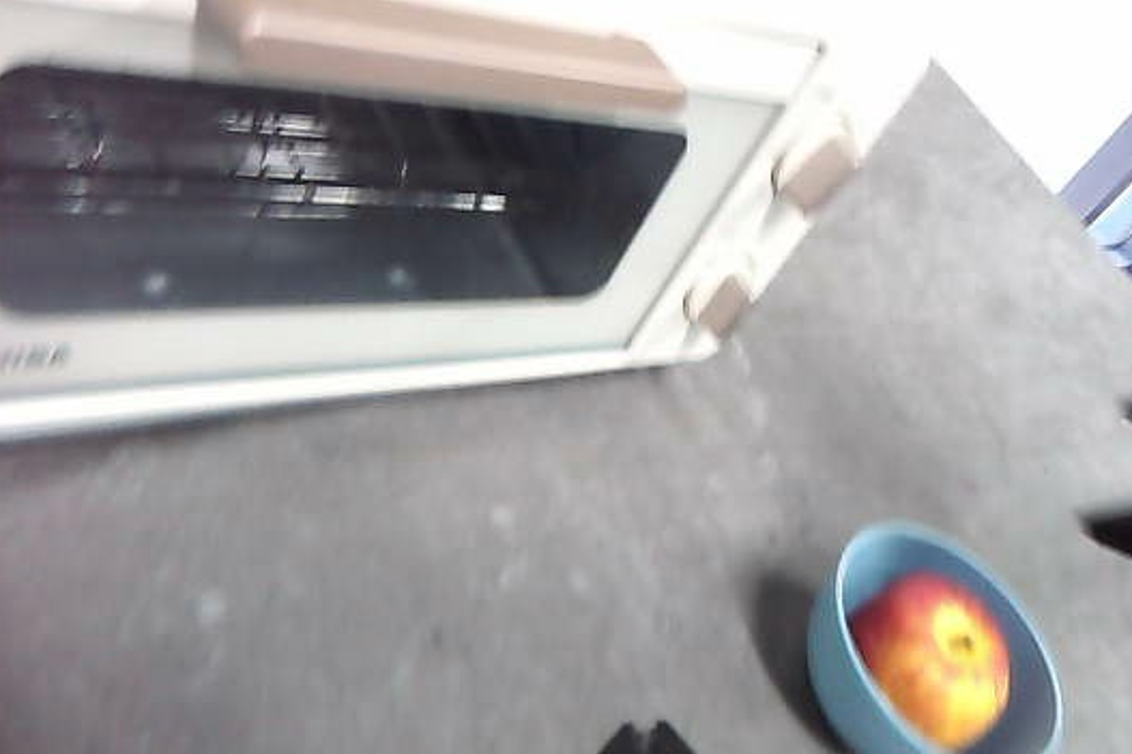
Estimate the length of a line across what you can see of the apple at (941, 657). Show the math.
True size: about 7.1 cm
Edge pixels: (889, 587), (991, 725)
Apparent size = sqrt((991 - 889)^2 + (725 - 587)^2) = 172 px
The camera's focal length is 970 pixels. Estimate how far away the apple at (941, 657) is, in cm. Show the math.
Depth = focal length * true size / apparent size = 970 * 7.1 / 172 = 40.0 cm
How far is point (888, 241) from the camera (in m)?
0.764
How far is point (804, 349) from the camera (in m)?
0.619
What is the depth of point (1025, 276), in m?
0.854
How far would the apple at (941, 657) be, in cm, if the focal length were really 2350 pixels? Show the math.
Depth = focal length * true size / apparent size = 2350 * 7.1 / 172 = 97.0 cm
